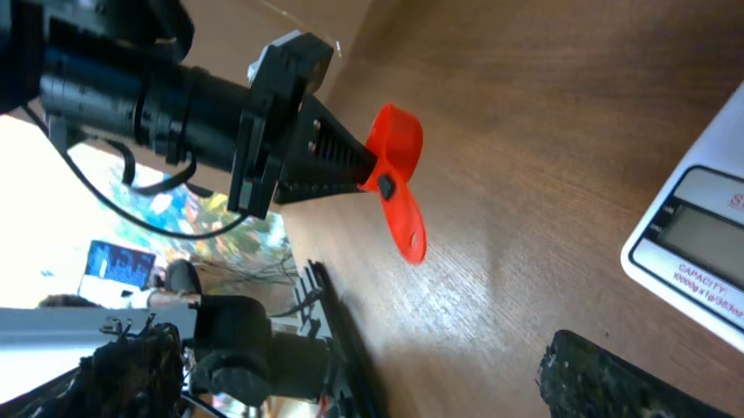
the scale seen at [682, 250] left-right offset from the gripper axis: Right by 0.148 m
approach-axis distance from fingertips to the scale seen at [682, 250]: 0.082 m
